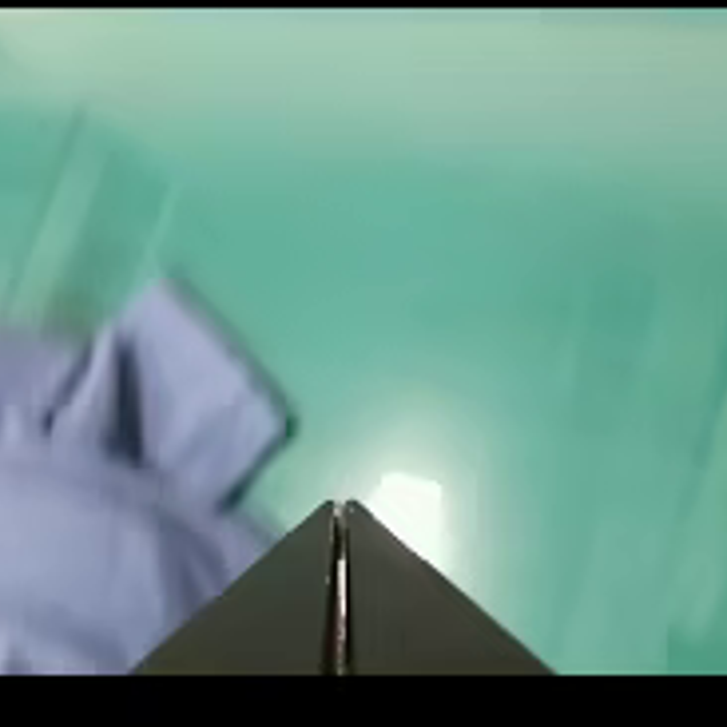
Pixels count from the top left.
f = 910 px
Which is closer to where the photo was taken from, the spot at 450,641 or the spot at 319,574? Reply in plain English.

Closer: the spot at 450,641

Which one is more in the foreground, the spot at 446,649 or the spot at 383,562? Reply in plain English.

The spot at 446,649.

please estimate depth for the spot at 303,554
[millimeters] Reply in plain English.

It's 140mm away.

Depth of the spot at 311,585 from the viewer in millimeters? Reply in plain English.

It's roughly 128mm from the lens.

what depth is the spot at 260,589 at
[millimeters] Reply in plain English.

Maybe 125mm.

